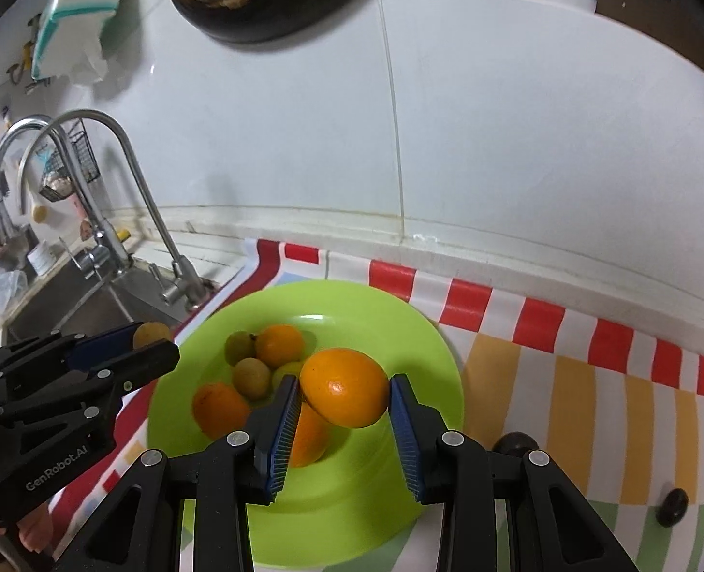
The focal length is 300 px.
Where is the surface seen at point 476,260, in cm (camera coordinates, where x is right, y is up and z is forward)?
(9.8, 2.1, 22.0)

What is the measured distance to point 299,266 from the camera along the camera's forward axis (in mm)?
298

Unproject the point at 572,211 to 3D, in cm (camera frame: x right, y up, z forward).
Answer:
(15.8, 5.6, 16.7)

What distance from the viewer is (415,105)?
0.581ft

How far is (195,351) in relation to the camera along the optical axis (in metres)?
0.214

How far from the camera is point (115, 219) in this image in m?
0.516

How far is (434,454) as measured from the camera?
2.78 inches

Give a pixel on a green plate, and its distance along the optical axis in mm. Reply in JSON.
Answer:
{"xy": [417, 357], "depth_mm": 188}

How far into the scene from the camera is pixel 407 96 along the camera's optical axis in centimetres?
17.5

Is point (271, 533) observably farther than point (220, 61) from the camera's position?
No

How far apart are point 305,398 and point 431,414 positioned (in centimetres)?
5.2

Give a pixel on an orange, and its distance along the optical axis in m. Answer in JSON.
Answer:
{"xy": [344, 387], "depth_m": 0.105}

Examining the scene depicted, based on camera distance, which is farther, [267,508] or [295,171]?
[295,171]

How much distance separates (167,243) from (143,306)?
138 millimetres

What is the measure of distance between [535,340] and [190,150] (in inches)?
16.12

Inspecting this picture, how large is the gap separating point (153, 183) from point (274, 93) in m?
0.302

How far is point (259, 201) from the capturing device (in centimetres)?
30.7

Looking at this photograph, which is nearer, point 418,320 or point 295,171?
point 418,320

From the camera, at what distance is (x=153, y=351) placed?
0.404 ft
